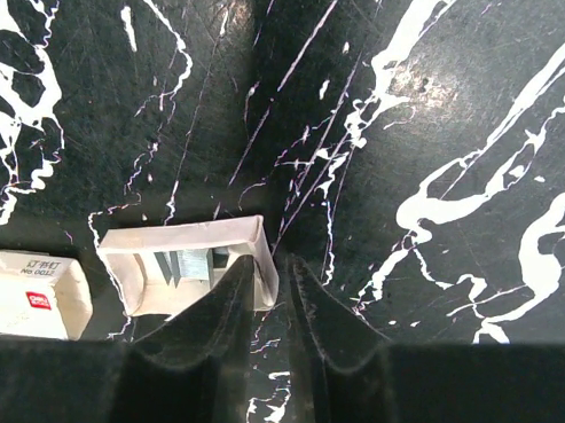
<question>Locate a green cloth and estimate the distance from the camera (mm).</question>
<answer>not found</answer>
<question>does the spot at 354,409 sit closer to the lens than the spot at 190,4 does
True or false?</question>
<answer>true</answer>
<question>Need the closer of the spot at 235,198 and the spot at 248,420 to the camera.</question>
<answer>spot at 235,198</answer>
